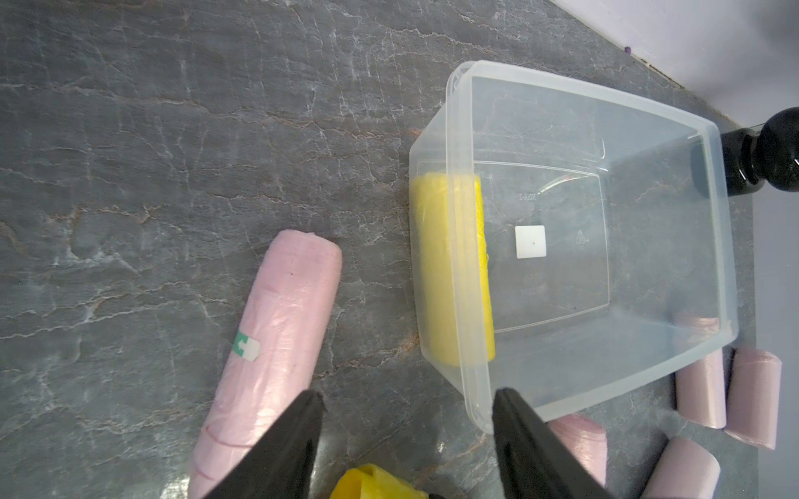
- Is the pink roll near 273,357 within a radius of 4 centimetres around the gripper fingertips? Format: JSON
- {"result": false}
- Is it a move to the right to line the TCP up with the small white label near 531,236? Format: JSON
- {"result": true}
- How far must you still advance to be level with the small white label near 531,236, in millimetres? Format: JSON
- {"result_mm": 198}
